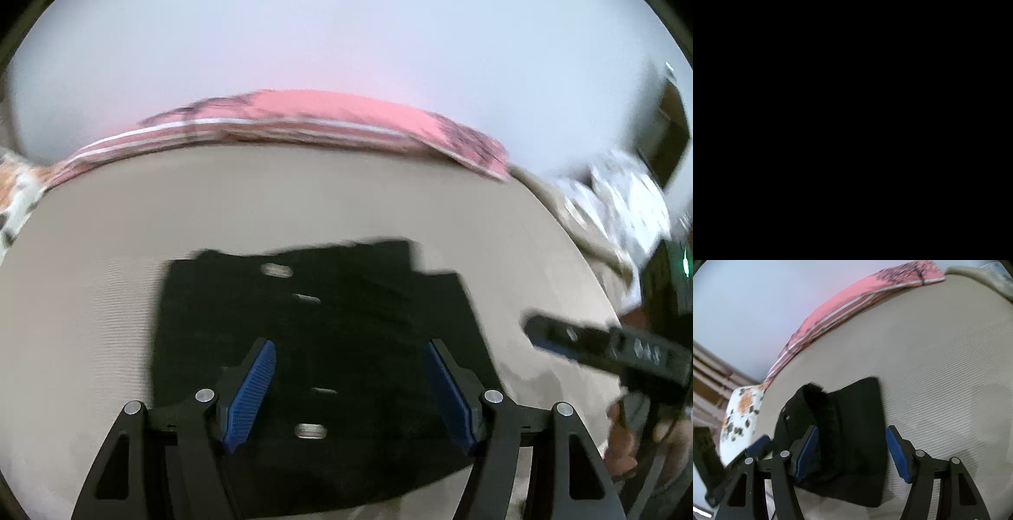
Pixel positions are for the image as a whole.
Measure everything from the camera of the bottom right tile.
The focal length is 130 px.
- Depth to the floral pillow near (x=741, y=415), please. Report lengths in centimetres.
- Somewhere near 60.6 cm.
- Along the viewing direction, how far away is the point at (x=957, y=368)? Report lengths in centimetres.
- It's roughly 14.6 cm from the lens.
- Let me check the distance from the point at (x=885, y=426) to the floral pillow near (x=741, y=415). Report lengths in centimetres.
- Looks like 87.4 cm.
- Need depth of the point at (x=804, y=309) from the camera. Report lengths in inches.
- It's roughly 20.9 in from the lens.
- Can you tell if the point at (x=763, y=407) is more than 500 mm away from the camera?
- yes
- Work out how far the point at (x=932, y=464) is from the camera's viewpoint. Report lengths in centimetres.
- 5.9 cm or so.
